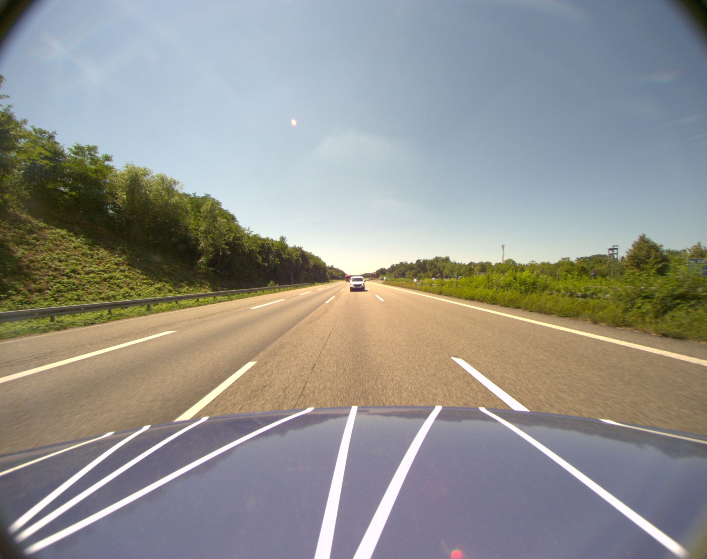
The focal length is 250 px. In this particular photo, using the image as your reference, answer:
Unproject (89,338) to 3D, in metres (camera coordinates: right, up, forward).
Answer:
(-8.19, -1.72, 7.65)

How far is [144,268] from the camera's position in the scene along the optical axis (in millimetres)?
19778

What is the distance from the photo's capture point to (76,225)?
19.6 meters

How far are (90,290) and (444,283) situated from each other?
24982 millimetres

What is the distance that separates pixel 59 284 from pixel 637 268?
68.3 metres

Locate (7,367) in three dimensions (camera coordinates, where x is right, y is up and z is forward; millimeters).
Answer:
(-7174, -1758, 5121)

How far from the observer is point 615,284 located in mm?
7557

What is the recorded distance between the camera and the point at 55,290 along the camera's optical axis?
12.0m

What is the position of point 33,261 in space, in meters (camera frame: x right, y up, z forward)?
(-16.86, 1.08, 13.04)

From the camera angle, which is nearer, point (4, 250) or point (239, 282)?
point (4, 250)

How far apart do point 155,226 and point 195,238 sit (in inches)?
138

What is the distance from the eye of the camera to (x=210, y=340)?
7.02 metres

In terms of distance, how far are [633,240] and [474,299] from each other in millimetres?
50153

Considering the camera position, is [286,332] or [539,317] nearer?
[286,332]

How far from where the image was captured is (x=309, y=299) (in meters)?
20.4

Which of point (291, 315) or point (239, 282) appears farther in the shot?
point (239, 282)

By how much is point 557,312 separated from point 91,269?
24.6m

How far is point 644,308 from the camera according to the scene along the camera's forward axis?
702 cm

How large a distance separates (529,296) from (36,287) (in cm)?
2317

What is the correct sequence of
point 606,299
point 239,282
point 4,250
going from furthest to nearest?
point 239,282 > point 4,250 > point 606,299

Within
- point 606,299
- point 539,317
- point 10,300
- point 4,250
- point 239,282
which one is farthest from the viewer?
point 239,282

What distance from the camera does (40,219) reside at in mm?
17620

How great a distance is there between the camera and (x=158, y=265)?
70.9 ft
